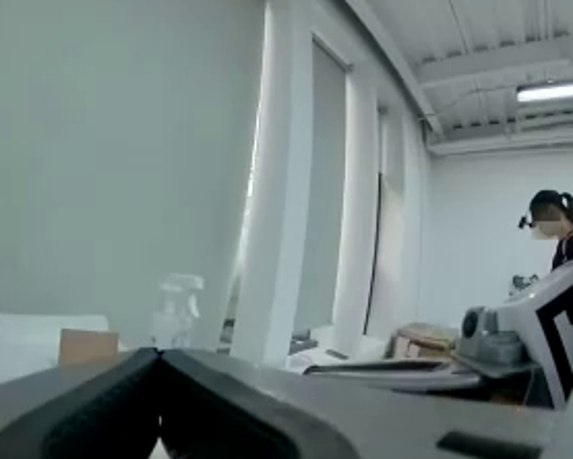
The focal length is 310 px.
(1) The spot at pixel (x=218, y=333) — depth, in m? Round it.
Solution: 1.41 m or so.
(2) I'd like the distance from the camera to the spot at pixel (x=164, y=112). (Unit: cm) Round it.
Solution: It's roughly 107 cm from the lens.
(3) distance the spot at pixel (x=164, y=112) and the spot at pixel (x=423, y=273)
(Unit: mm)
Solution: roughly 3509 mm
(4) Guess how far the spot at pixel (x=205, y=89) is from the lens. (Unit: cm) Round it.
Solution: 125 cm, roughly.
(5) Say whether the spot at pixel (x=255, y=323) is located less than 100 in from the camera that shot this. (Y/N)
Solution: Y.
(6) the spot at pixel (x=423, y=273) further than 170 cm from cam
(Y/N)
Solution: Y.
